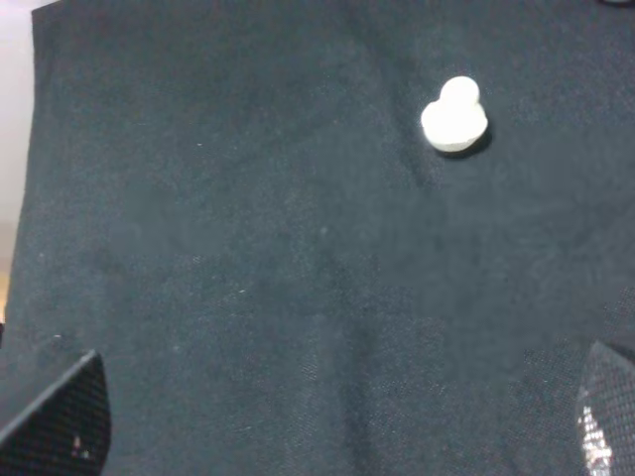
(1) Which is closer: pixel column 529, row 447, pixel column 452, row 177?
Solution: It looks like pixel column 529, row 447 is nearer.
(2) Pixel column 467, row 391 or pixel column 412, row 46: which one is farther away from the camera?
Solution: Probably pixel column 412, row 46.
(3) When you look at this photo, can you tell me which of the two, pixel column 228, row 43 or pixel column 402, row 140, is positioned farther away from the camera that took it?
Solution: Pixel column 228, row 43 is further away.
(4) the depth at pixel column 291, row 99?
Solution: 503 millimeters.
(5) If you measured straight from pixel column 452, row 177 to pixel column 402, row 140 with a ruler, what would you get?
Solution: It's about 51 millimeters.
